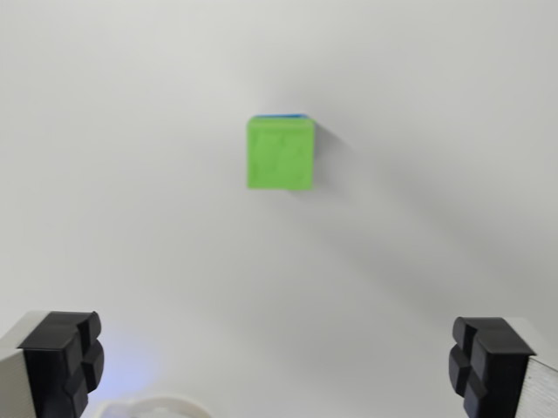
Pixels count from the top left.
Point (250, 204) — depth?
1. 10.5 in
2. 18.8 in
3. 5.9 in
2.
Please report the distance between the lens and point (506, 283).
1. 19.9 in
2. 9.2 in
1.
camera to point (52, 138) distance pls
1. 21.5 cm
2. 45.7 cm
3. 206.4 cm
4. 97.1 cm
2.
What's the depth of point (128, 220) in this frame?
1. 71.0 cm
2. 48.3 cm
2.
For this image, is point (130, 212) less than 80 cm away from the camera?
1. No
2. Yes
2.
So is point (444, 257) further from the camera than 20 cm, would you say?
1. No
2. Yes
2.
